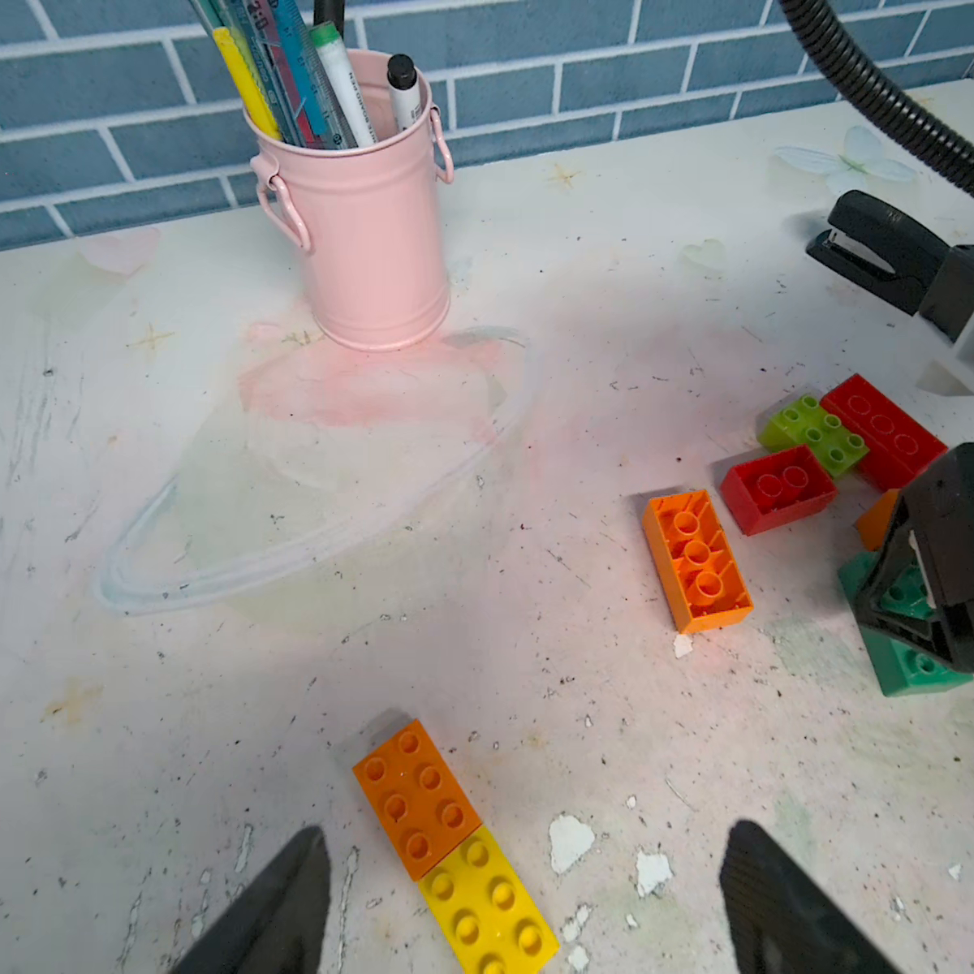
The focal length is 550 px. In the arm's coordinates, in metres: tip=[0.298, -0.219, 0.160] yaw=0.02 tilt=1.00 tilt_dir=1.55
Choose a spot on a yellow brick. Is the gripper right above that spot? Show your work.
Yellow brick: pixel (490, 911)
Going straight down, the gripper lands at: (505, 848)
Gap right in the image ≈ -0.005 m
Gap up in the image ≈ -0.019 m
Image right, in the arm's axes = (cos(yaw), sin(yaw)) = (cos(0.02), sin(0.02)) = (1.000, 0.020)
Image up, in the arm's axes = (-sin(yaw), cos(yaw)) = (-0.020, 1.000)
Move = gap right * image right + gap up * image up = -0.005 * (1.000, 0.020) + (-0.019) * (-0.020, 1.000) = (-0.005, -0.019) m
Goal = tip + move = (0.298, -0.219) + (-0.005, -0.019) = (0.293, -0.238) m
Distance to move = sqrt((-0.005)^2 + (-0.019)^2) = 0.01965 m
Lined up (within 0.02 m)? 0.01965 < 0.02, so yes
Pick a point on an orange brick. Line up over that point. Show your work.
Orange brick: pixel (414, 793)
Going straight down, the gripper lands at: (505, 848)
Gap right in the image ≈ -0.038 m
Gap up in the image ≈ 0.019 m
Image right, in the arm's axes = (cos(yaw), sin(yaw)) = (cos(0.02), sin(0.02)) = (1.000, 0.020)
Image up, in the arm's axes = (-sin(yaw), cos(yaw)) = (-0.020, 1.000)
Move = gap right * image right + gap up * image up = -0.038 * (1.000, 0.020) + 0.019 * (-0.020, 1.000) = (-0.038, 0.018) m
Goal = tip + move = (0.298, -0.219) + (-0.038, 0.018) = (0.260, -0.201) m
Distance to move = sqrt((-0.038)^2 + 0.018^2) = 0.042 m
Lined up already (within 0.02 m)? 0.042 >= 0.02, so no
